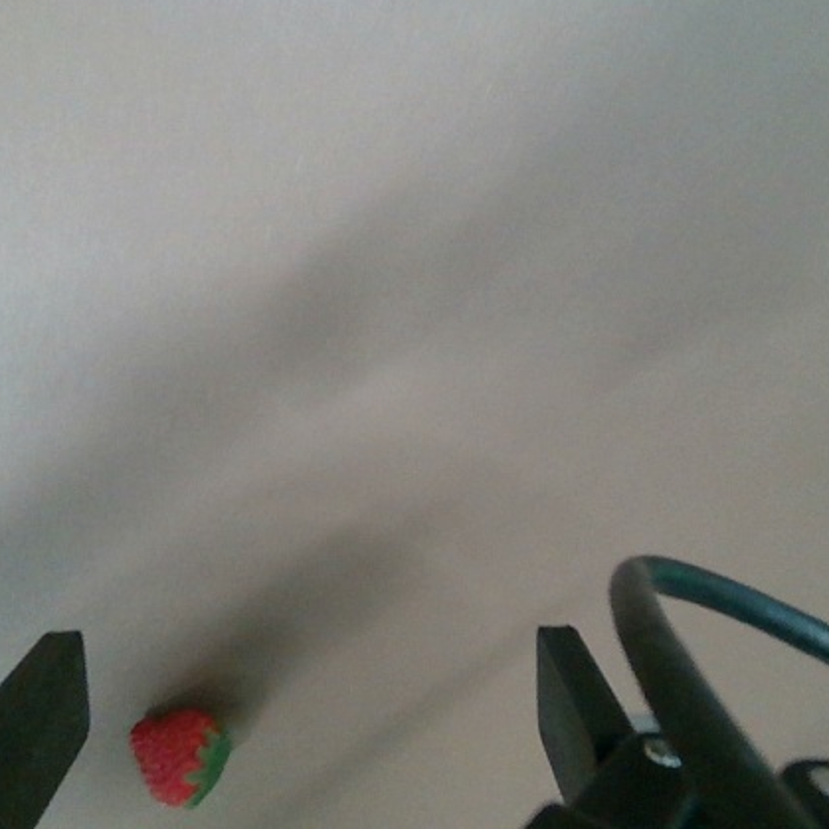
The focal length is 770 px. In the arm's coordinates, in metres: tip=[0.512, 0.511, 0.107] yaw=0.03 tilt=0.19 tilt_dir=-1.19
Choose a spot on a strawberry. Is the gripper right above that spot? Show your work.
Strawberry: at (181, 756)
Going straight down, the gripper lands at: (307, 441)
Offset right in the image ≈ -0.052 m
Offset up in the image ≈ -0.118 m
Image right, in the arm's axes = (cos(yaw), sin(yaw)) = (cos(0.03), sin(0.03)) = (1.000, 0.030)
Image up, in the arm's axes = (-sin(yaw), cos(yaw)) = (-0.030, 1.000)
Move = offset right × image right + offset up × image up = -0.052 × (1.000, 0.030) + (-0.118) × (-0.030, 1.000) = (-0.048, -0.120) m
Goal = tip + move = (0.512, 0.511) + (-0.048, -0.120) = (0.464, 0.391) m
Length of the move = √((-0.048)² + (-0.120)²) = 0.129 m
Lined up (within 0.02 m)? 0.129 ≥ 0.02, so no
